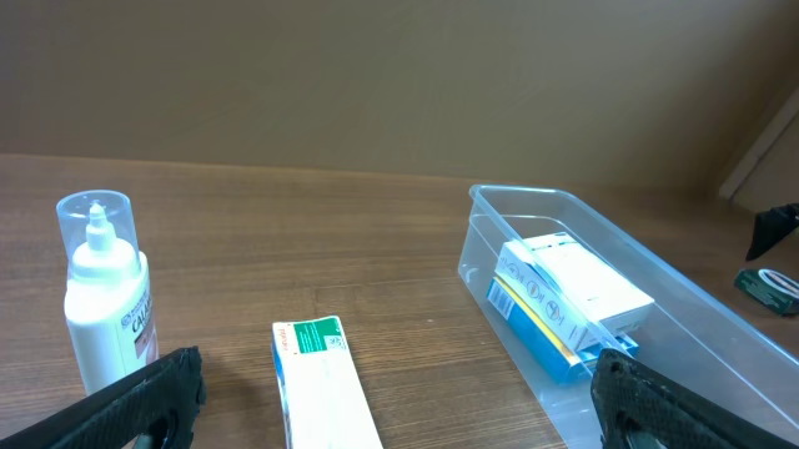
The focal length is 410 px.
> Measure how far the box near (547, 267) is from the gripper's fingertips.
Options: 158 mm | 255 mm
255 mm
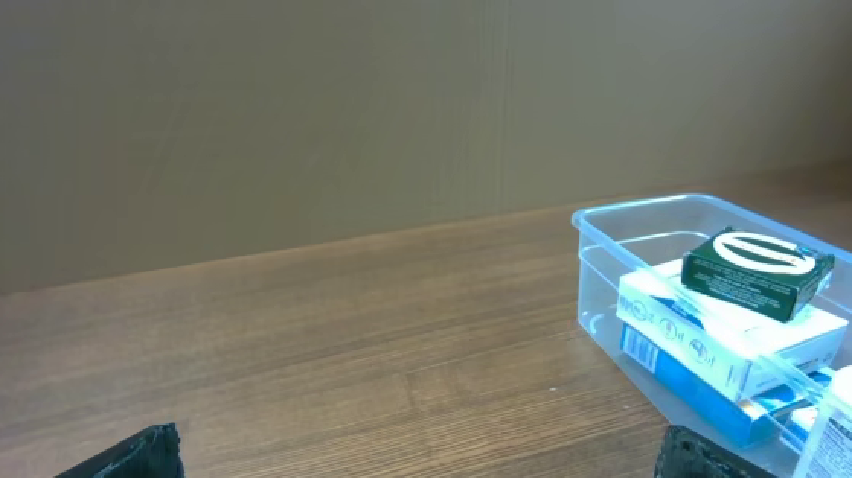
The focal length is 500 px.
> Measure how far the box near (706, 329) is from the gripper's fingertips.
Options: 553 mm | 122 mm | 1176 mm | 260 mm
260 mm
